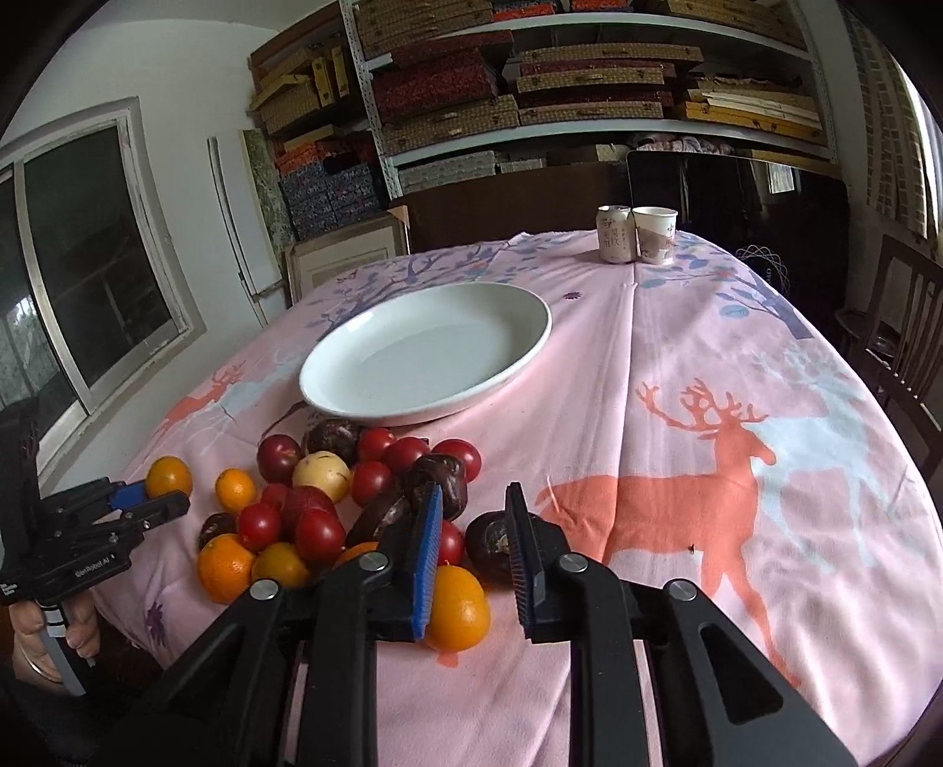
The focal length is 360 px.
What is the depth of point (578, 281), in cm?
48.0
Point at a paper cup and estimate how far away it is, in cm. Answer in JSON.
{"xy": [656, 225], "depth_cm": 44.9}
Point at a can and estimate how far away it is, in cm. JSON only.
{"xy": [613, 219], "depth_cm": 48.1}
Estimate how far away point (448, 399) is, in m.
0.252
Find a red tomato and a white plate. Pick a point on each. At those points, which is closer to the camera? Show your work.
Red tomato: pixel (457, 448), depth ≈ 22.5 cm
White plate: pixel (424, 355), depth ≈ 37.8 cm
Compare the depths: 22.5 < 37.8
Closer to the camera: red tomato
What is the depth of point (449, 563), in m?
0.169
